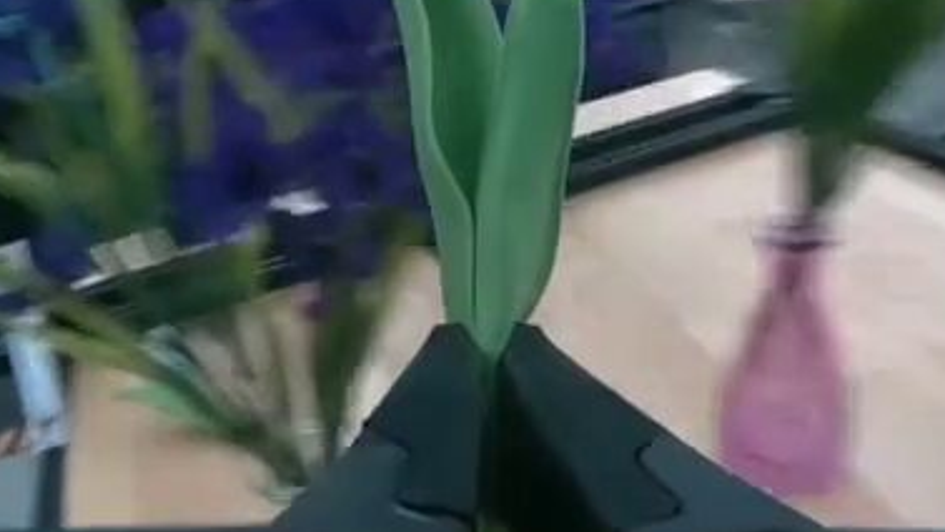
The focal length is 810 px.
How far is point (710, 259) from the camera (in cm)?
65.2
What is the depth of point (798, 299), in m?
0.395
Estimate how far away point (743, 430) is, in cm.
42.5
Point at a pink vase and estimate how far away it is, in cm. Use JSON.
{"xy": [788, 390], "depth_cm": 40.8}
